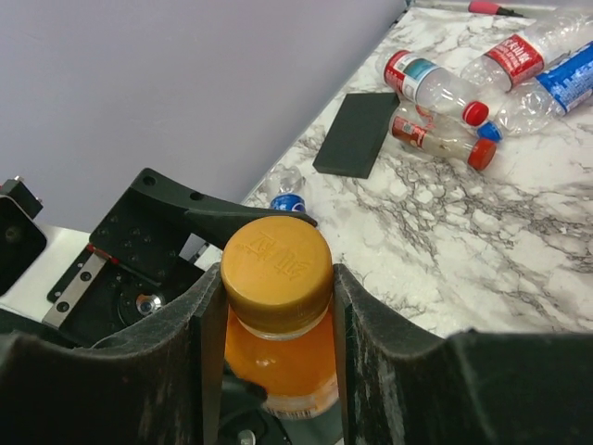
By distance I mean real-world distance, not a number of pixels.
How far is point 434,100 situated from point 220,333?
529 millimetres

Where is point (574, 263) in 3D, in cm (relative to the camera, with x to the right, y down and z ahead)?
(30.6, 4.3, 39.8)

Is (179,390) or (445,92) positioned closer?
(179,390)

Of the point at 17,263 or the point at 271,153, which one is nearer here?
the point at 17,263

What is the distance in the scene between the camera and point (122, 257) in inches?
8.31

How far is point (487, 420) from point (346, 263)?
508 millimetres

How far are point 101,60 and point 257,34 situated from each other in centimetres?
25.3

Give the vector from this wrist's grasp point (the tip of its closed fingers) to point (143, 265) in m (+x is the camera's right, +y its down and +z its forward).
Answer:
(-0.087, 0.005, 0.067)

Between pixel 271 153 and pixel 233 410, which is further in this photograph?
pixel 271 153

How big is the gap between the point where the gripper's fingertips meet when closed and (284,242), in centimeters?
2.5

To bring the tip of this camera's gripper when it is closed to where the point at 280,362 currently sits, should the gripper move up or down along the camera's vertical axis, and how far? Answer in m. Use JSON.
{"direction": "down", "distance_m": 0.033}

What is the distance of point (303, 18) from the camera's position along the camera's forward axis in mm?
653

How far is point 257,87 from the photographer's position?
663 mm

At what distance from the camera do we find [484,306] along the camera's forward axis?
0.424 metres

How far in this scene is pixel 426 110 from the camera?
21.16 inches

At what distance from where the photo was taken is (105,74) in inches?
20.14

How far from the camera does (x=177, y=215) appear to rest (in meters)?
0.222

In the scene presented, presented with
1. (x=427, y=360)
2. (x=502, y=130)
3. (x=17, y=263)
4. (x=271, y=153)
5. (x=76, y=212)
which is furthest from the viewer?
(x=271, y=153)

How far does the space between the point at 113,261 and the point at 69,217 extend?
1.471 feet

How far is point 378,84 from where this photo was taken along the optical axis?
26.60 inches

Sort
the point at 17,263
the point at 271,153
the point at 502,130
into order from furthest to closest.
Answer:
the point at 271,153 → the point at 502,130 → the point at 17,263

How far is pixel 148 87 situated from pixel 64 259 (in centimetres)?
43.1

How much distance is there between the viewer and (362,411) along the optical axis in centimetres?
9.1

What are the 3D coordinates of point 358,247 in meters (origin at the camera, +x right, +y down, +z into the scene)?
(0.087, 0.034, 0.541)

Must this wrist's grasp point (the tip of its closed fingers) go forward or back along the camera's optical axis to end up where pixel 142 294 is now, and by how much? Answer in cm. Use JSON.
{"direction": "forward", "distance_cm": 7.0}

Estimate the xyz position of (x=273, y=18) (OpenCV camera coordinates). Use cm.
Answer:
(-4.4, -35.7, 62.1)

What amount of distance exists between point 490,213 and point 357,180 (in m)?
0.210
